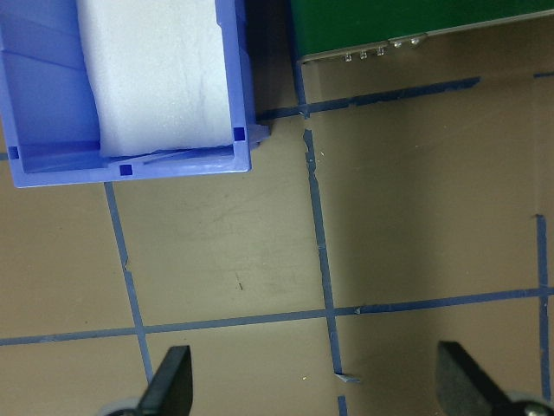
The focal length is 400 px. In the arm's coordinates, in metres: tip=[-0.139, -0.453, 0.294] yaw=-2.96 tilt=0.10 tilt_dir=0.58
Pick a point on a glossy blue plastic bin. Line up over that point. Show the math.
Glossy blue plastic bin: at (47, 100)
Going straight down, the gripper lands at: (315, 220)
Offset right in the image ≈ -0.235 m
Offset up in the image ≈ 0.130 m
Image right, in the arm's axes = (cos(yaw), sin(yaw)) = (cos(-2.96), sin(-2.96)) = (-0.984, -0.181)
Image up, in the arm's axes = (-sin(yaw), cos(yaw)) = (0.181, -0.984)
Move = offset right · image right + offset up · image up = -0.235 · (-0.984, -0.181) + 0.130 · (0.181, -0.984) = (0.255, -0.085) m
New position = tip + move = (-0.139, -0.453) + (0.255, -0.085) = (0.116, -0.538) m
Length of the move = √(0.255² + (-0.085)²) = 0.269 m
Already lined up (within 0.02 m)? 0.269 ≥ 0.02, so no
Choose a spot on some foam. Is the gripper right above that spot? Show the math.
Foam: at (154, 60)
Going straight down, the gripper lands at: (315, 220)
Offset right in the image ≈ -0.158 m
Offset up in the image ≈ 0.171 m
Image right, in the arm's axes = (cos(yaw), sin(yaw)) = (cos(-2.96), sin(-2.96)) = (-0.984, -0.181)
Image up, in the arm's axes = (-sin(yaw), cos(yaw)) = (0.181, -0.984)
Move = offset right · image right + offset up · image up = -0.158 · (-0.984, -0.181) + 0.171 · (0.181, -0.984) = (0.186, -0.140) m
New position = tip + move = (-0.139, -0.453) + (0.186, -0.140) = (0.047, -0.593) m
Length of the move = √(0.186² + (-0.140)²) = 0.233 m
Lined up (within 0.02 m)? 0.233 ≥ 0.02, so no
